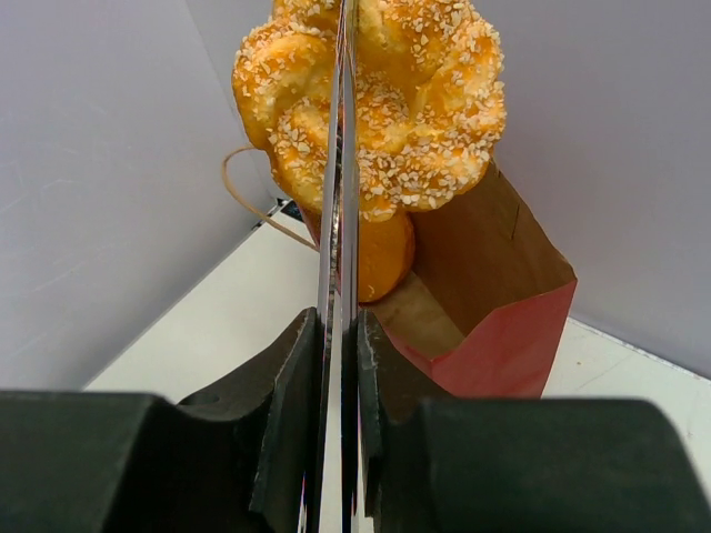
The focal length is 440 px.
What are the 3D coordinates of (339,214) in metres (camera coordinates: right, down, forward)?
(-0.006, -0.020, 0.147)

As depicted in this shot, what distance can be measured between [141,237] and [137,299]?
10.2 centimetres

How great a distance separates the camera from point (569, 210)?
45.5 centimetres

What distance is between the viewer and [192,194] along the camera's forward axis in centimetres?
68.6

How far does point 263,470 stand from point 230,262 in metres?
0.692

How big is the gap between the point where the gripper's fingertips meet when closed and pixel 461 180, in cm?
9.0

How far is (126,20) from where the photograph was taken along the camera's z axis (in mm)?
520

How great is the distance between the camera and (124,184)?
0.592m

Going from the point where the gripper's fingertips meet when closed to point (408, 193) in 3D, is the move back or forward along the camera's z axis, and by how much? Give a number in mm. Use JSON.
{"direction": "forward", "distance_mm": 48}

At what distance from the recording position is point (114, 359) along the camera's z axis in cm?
66.4

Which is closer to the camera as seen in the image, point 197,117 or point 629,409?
point 629,409

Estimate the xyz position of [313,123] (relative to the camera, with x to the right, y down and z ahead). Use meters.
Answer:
(-0.019, -0.067, 0.194)

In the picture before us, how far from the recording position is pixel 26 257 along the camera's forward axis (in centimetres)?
52.8

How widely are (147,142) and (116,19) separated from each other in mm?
148

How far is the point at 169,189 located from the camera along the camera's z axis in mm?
651

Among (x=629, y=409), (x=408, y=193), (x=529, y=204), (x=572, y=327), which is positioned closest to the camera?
(x=629, y=409)

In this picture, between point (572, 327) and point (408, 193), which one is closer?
point (408, 193)

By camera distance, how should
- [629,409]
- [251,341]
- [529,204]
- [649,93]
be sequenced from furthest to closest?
1. [251,341]
2. [529,204]
3. [649,93]
4. [629,409]

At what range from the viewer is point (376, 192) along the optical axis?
198mm

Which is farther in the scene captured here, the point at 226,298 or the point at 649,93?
the point at 226,298

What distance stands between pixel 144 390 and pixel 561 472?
65.8 centimetres

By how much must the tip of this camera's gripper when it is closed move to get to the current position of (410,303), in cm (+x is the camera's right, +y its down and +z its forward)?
(8.2, 2.6, 45.4)

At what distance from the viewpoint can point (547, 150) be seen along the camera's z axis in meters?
0.422

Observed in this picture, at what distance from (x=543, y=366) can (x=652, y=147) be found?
0.205 metres

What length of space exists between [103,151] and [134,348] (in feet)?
0.929

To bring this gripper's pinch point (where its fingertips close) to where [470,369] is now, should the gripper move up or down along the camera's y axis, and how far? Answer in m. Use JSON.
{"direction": "down", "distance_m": 0.050}

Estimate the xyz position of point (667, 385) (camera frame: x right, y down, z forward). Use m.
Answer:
(0.348, 0.126, 0.481)
